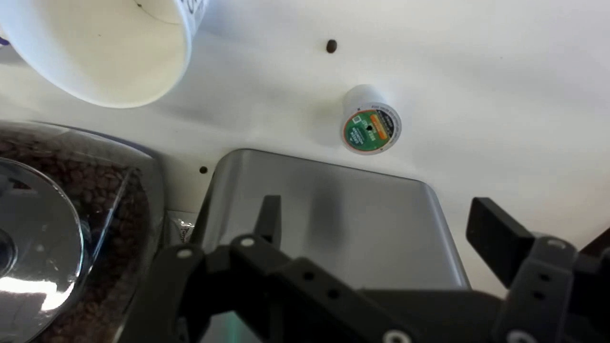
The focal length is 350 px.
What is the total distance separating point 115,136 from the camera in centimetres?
34.3

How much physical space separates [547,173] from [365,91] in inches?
8.67

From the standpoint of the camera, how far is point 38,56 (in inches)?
6.92

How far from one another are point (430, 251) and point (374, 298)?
22.2 centimetres

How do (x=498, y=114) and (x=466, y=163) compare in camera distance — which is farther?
(x=466, y=163)

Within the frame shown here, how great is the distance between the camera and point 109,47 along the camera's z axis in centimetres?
21.5

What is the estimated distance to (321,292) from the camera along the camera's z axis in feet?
0.280

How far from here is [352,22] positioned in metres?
0.272

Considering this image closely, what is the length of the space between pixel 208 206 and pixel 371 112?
0.505 feet

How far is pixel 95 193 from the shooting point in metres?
0.256

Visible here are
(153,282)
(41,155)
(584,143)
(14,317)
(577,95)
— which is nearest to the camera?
(153,282)

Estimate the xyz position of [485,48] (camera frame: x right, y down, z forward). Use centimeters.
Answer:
(14.4, -10.0, 28.2)

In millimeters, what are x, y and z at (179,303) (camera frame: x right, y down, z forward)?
(-32, 32, 87)

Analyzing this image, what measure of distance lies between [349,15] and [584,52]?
0.192 m

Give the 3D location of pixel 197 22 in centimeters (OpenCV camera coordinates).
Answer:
(-6.4, -8.8, 20.5)

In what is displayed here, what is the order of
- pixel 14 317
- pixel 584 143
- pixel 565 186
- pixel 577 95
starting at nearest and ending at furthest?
pixel 14 317, pixel 577 95, pixel 584 143, pixel 565 186

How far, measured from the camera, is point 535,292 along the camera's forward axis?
0.086 m

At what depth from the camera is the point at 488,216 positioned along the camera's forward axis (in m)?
0.142

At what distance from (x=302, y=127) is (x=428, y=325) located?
264 millimetres

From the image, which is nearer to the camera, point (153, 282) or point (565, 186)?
point (153, 282)

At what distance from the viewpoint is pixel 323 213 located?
0.298 metres

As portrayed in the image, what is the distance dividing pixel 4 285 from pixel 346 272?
222 millimetres

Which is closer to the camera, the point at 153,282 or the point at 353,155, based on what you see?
the point at 153,282
